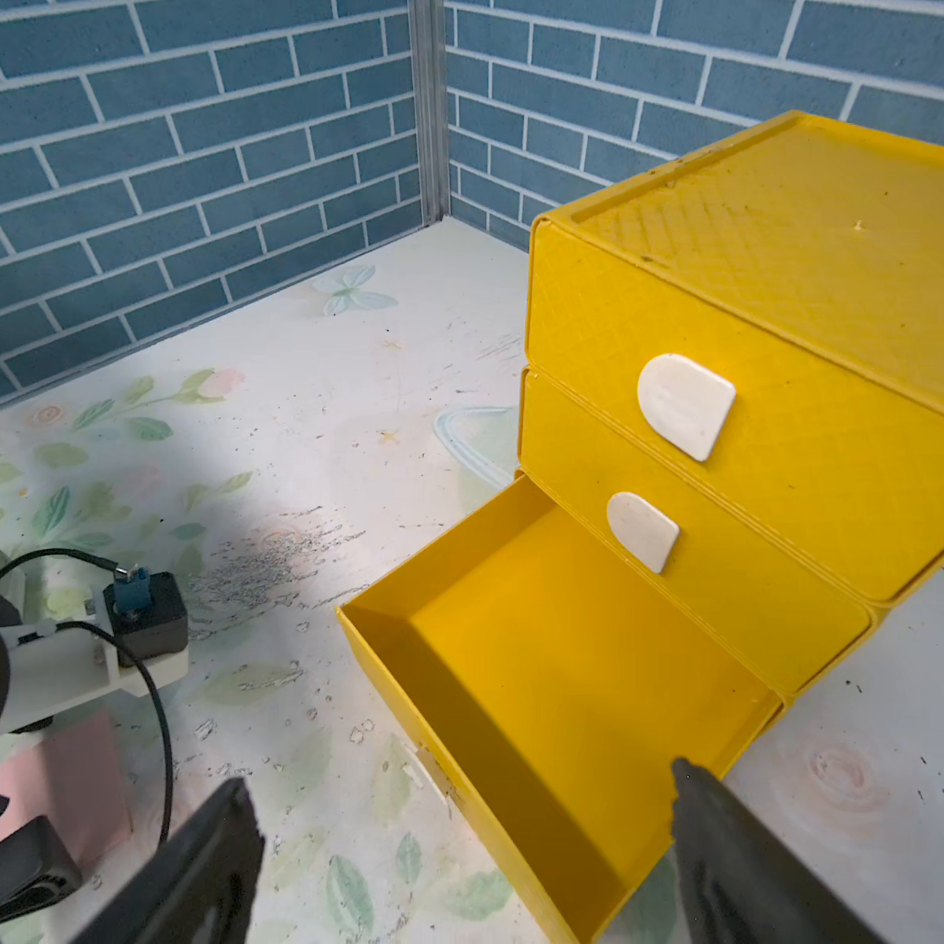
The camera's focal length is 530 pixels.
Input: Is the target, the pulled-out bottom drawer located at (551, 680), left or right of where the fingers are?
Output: right
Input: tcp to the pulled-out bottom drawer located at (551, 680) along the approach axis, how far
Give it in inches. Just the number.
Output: 7.2
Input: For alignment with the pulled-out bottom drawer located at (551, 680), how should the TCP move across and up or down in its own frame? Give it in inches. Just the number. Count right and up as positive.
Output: (2.3, -6.1)
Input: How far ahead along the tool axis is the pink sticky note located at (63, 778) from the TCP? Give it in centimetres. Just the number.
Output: 13.8
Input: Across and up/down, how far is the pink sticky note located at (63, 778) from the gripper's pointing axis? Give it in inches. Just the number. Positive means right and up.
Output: (-8.8, -7.3)
